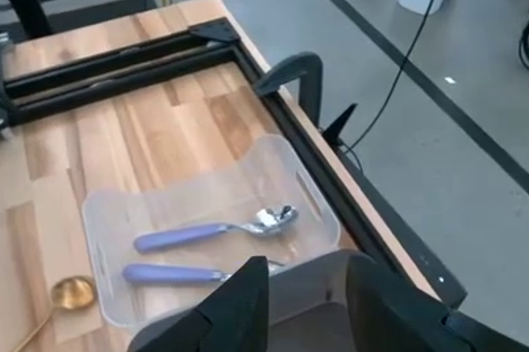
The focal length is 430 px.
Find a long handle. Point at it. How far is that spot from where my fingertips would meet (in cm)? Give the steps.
Where the fingertips would meet: pixel (314, 270), depth ≈ 10.9 cm
Long handle: pixel (158, 241), depth ≈ 42.9 cm
Ahead = object depth - fingertip depth = 42.9 - 10.9 = 32.0 cm
Right of the fingertips ≈ -12.5 cm
Down from the fingertips ≈ 2.5 cm
Total distance = √(ahead² + right² + down²) = √(32.0² + (-12.5)² + 2.5²) = 34.4 cm
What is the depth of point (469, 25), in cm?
209.8
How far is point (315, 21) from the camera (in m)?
2.128
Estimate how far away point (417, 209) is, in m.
1.453
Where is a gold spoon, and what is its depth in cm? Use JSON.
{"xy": [73, 292], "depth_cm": 40.4}
